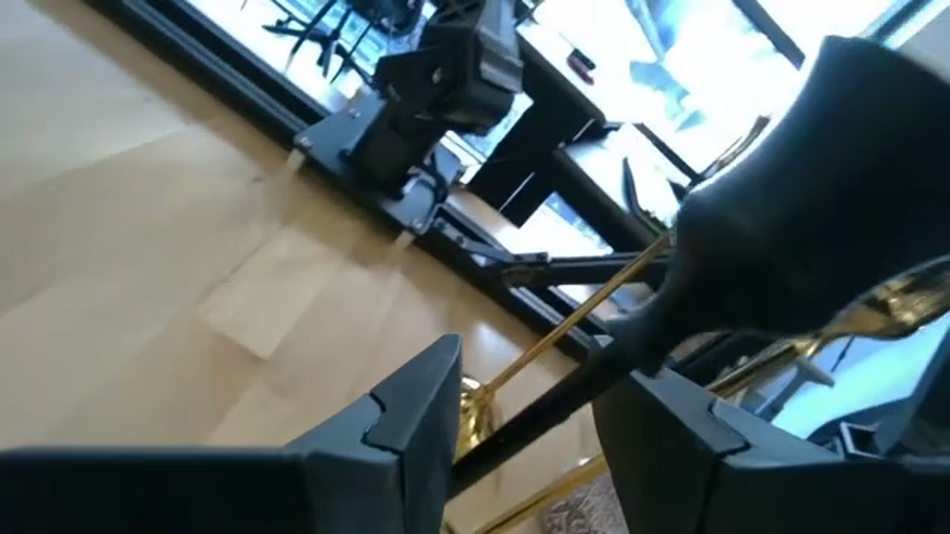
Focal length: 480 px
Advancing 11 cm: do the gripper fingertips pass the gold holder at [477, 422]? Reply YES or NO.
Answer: NO
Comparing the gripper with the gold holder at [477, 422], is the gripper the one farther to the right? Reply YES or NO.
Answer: YES
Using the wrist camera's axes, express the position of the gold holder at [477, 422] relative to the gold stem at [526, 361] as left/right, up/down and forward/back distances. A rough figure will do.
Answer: left: 3 cm, then down: 4 cm, then forward: 3 cm
